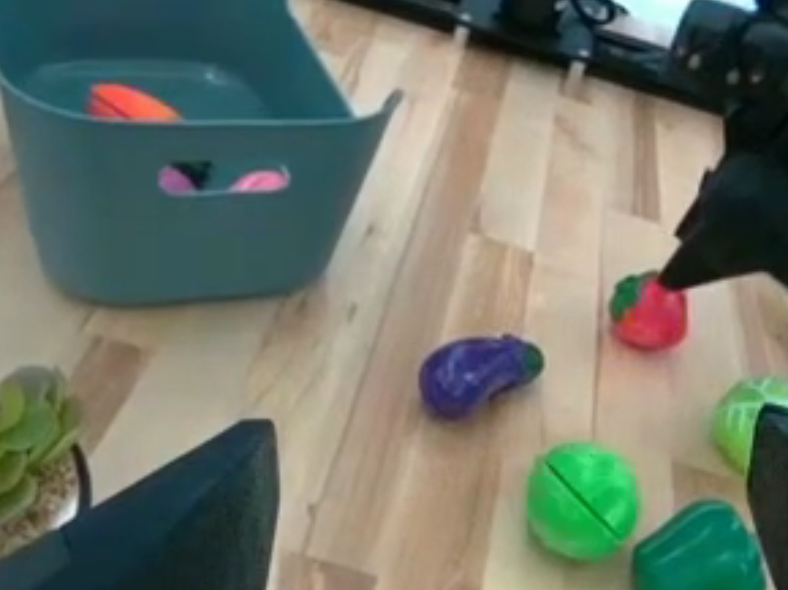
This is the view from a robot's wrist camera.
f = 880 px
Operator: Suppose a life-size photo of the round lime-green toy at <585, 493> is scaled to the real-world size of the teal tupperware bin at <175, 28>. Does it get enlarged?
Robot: Yes.
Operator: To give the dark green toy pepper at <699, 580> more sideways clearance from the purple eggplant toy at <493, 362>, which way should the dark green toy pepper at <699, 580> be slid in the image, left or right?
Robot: Right.
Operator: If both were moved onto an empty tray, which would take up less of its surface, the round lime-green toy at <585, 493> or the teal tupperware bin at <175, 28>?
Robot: The round lime-green toy.
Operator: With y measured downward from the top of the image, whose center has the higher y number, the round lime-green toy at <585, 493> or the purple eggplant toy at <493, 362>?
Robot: The round lime-green toy.
